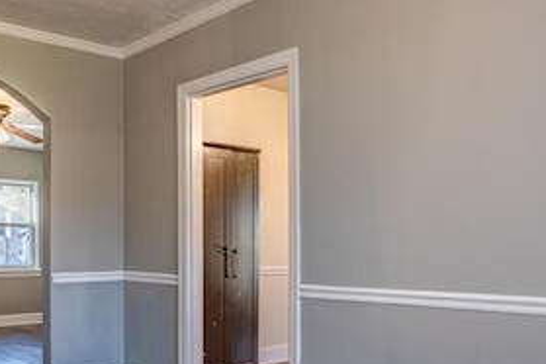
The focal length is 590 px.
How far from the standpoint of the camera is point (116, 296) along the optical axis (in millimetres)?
4367

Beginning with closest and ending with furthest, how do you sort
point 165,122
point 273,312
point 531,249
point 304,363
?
point 531,249 < point 304,363 < point 165,122 < point 273,312

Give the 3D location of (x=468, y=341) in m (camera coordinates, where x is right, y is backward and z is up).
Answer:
(0.81, -2.71, -0.70)

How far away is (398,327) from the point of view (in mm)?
2925

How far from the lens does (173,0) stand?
12.4 ft

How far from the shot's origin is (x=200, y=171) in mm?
4146

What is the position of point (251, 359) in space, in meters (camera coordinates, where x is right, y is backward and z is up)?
(-0.18, -4.75, -1.44)

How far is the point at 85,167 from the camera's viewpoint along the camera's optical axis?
4312 millimetres

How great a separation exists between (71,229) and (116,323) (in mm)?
814

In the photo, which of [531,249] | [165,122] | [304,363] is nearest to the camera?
[531,249]

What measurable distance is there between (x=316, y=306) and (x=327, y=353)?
251 mm

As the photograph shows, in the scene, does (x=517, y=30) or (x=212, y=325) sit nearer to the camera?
(x=517, y=30)

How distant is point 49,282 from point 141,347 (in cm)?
84

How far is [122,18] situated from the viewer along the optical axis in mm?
4007

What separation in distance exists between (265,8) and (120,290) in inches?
88.6

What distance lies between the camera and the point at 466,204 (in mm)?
2786

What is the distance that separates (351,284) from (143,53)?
7.96 feet

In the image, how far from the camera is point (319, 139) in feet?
10.8

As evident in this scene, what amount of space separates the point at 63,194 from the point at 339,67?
2.13 metres

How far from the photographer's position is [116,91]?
4.60 metres

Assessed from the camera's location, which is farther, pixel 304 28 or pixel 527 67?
pixel 304 28

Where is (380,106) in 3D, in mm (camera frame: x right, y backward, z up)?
(481, -3095, 344)
